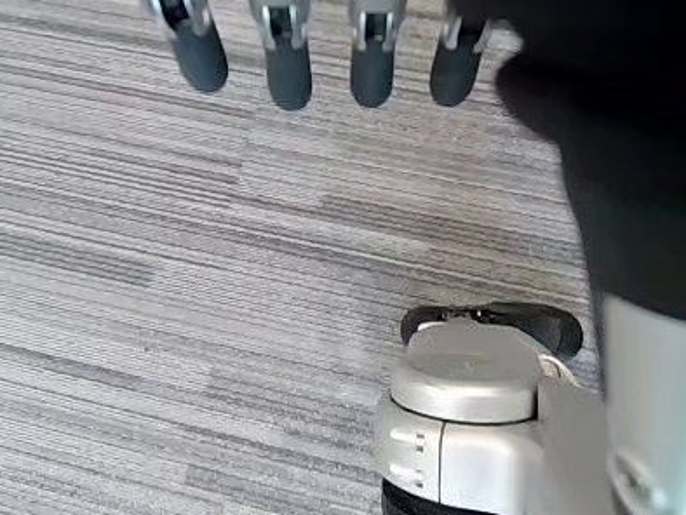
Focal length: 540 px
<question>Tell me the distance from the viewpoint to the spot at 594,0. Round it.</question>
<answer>0.06 meters</answer>
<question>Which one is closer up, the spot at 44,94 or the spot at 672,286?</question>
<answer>The spot at 672,286</answer>
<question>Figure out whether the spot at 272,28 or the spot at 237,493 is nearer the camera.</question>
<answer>The spot at 272,28</answer>
